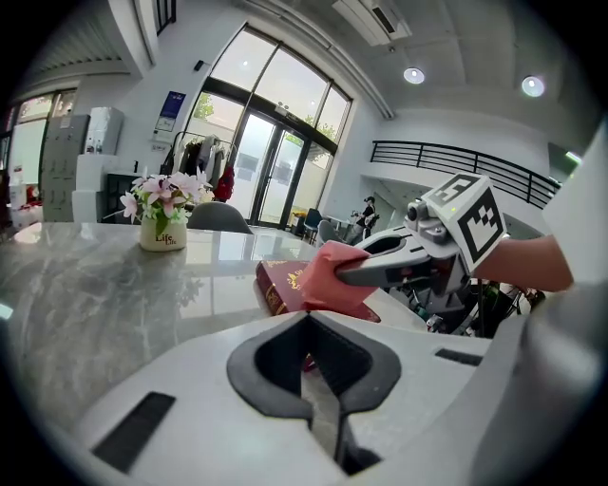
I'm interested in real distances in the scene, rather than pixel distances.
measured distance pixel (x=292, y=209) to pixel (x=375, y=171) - 280 cm.
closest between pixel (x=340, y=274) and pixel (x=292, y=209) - Pixel (x=340, y=274).
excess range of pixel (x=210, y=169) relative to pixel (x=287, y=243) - 126 cm.
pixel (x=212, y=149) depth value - 184 cm.
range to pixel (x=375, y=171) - 384 cm.
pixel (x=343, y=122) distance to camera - 343 cm.
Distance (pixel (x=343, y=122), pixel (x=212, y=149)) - 366 cm.
